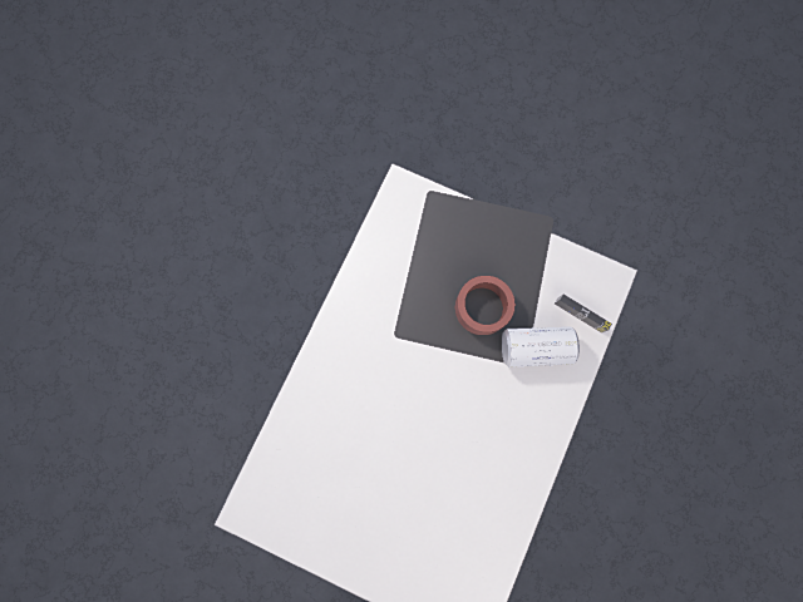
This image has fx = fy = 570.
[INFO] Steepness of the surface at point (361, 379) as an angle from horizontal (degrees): 0 deg
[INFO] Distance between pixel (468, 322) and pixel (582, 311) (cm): 20.5 centimetres
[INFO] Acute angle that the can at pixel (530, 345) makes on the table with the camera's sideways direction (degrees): 3 deg
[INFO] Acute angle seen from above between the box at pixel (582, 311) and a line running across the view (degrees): 33 deg
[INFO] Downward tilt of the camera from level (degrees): 80 deg
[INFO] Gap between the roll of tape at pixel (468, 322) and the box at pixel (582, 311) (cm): 8.3 centimetres
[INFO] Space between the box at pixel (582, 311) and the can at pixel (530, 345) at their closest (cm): 3.1 centimetres
